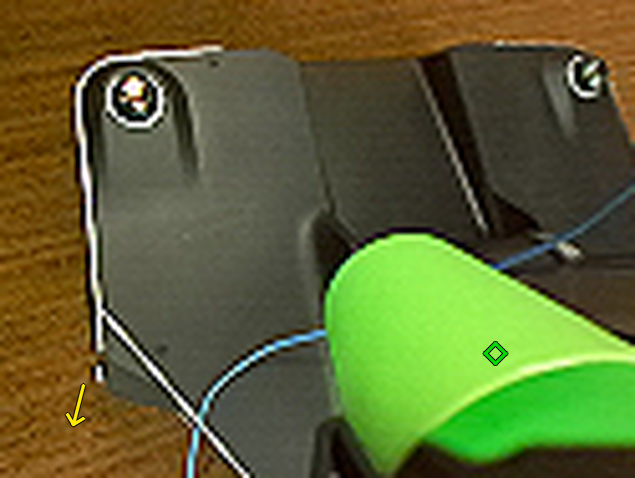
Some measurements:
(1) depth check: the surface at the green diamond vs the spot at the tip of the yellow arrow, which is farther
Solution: spot at the tip of the yellow arrow
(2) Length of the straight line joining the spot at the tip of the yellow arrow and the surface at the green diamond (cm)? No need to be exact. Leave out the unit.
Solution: 54
